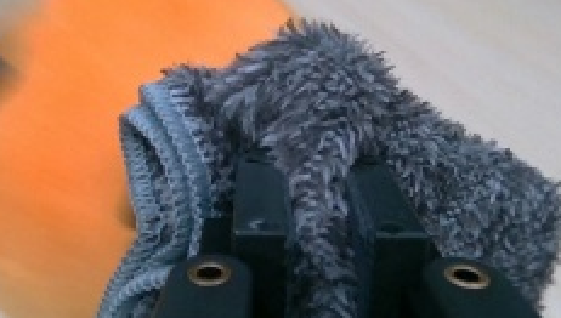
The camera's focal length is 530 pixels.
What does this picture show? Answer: It shows a close-up of a dark gripper holding a fluffy grey cloth in front of an orange and pale background.
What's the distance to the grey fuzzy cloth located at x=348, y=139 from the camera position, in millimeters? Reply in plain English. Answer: The grey fuzzy cloth located at x=348, y=139 appears at a camera distance of 98 millimeters.
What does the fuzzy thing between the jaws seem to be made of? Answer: It looks like a soft, shaggy fabric, perhaps microfiber.
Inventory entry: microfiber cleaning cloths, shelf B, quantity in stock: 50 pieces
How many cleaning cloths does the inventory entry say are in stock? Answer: 50 pieces
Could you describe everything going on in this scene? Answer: A dark gripper is pinching a fluffy grey cloth between its two jaws, with part of the cloth bunched up above them. The cloth has a lighter blue-grey stitched edge folded over on the left. Behind it is a blurry bright orange area on the left and a pale, plain surface on the right.
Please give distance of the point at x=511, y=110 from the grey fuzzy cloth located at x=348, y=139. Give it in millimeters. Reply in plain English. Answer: Going straight from the point at x=511, y=110 to the grey fuzzy cloth located at x=348, y=139 covers 227 millimeters.
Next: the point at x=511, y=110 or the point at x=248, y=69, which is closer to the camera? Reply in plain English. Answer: Of the point at x=511, y=110 and the point at x=248, y=69, nearest the camera position is the point at x=248, y=69.
